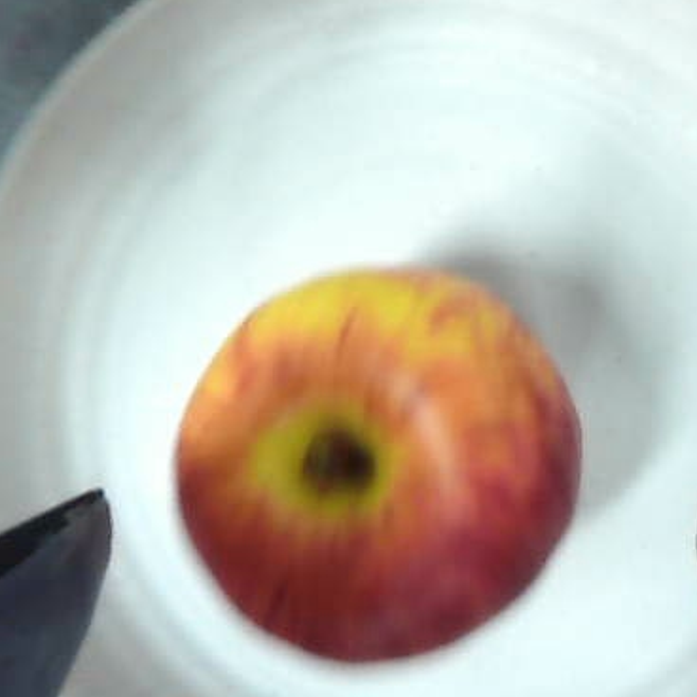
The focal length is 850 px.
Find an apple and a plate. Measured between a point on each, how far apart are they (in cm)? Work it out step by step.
Apple: at (377, 457), depth ≈ 13.2 cm
Plate: at (499, 95), depth ≈ 19.1 cm
Offset across the image ≈ 7.7 cm
Depth offset = 19.1 - 13.2 = 5.9 cm
Straight-line distance = √(offset across the image² + depth offset²) = √(7.7² + 5.9²) = 9.7 cm
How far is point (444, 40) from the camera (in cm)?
18.7
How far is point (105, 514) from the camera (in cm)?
12.2
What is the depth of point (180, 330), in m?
0.206
